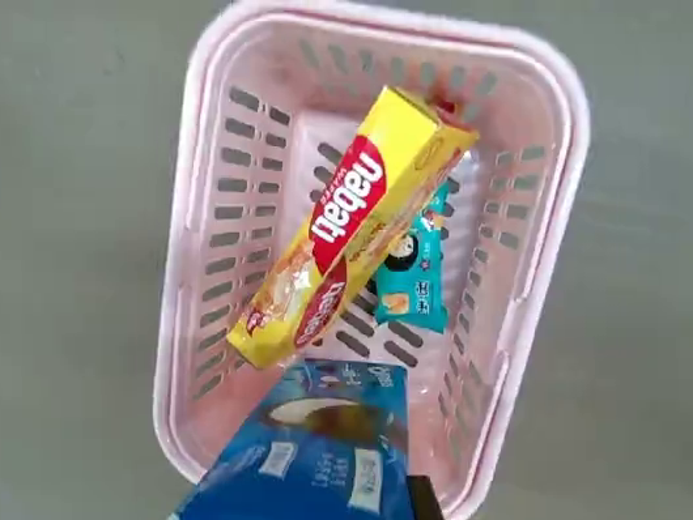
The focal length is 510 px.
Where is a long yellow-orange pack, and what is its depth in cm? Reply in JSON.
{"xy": [408, 143], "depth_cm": 26.6}
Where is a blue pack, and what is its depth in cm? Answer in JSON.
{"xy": [304, 497], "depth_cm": 12.7}
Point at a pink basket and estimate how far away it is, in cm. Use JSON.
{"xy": [287, 77], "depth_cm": 32.3}
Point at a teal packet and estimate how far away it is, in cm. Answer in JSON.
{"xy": [408, 277], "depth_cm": 37.6}
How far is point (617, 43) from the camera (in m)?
0.358
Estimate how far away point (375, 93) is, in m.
0.340
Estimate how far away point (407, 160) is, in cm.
27.0
